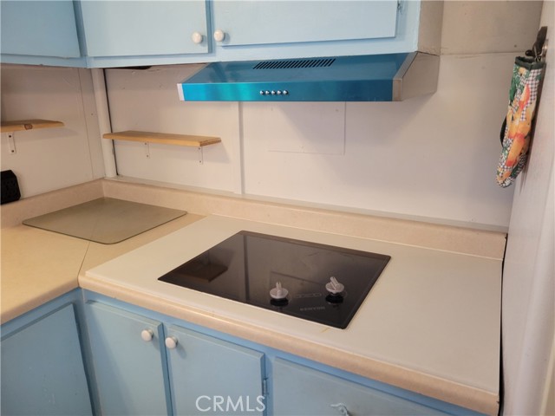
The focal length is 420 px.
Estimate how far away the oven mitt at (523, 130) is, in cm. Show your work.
Endpoints: (530, 57), (505, 187)
Physical size: about 28.0 cm
Apparent size = sqrt((530 - 505)^2 + (187 - 57)^2) = 132 px
Depth = focal length * physical size / apparent size = 420 * 28.0 / 132 = 89.1 cm
